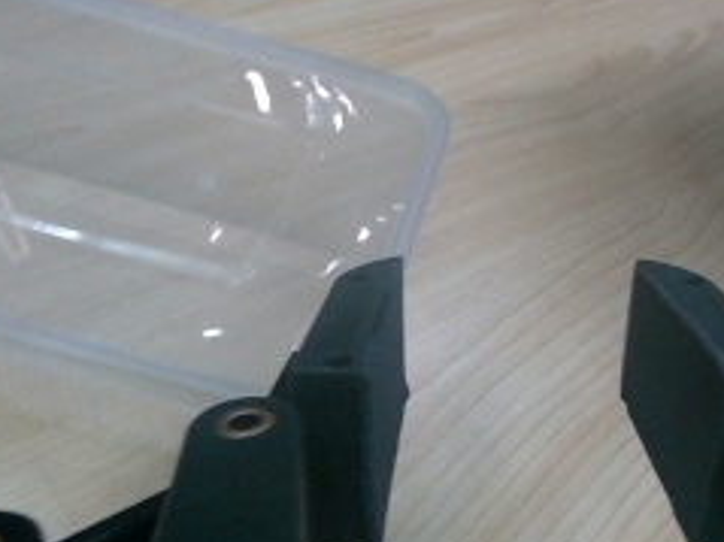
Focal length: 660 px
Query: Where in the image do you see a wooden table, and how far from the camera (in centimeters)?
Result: (604, 113), 31.4cm
